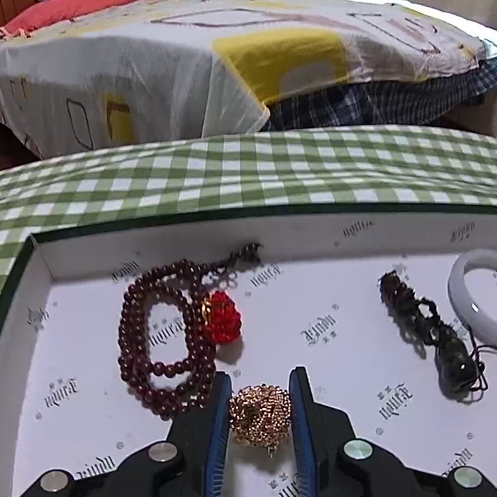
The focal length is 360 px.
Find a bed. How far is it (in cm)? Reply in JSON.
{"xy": [227, 50], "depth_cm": 31.5}
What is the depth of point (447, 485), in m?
0.063
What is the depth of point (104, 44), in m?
0.410
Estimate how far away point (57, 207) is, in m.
0.234
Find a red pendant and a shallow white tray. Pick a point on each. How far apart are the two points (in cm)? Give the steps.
Red pendant: at (223, 316), depth ≈ 14.9 cm
Shallow white tray: at (45, 309), depth ≈ 17.2 cm
Offset in the image plane ≈ 10.2 cm
Depth offset = 17.2 - 14.9 = 2.3 cm
Total distance = √(offset in the image plane² + depth offset²) = √(10.2² + 2.3²) = 10.5 cm
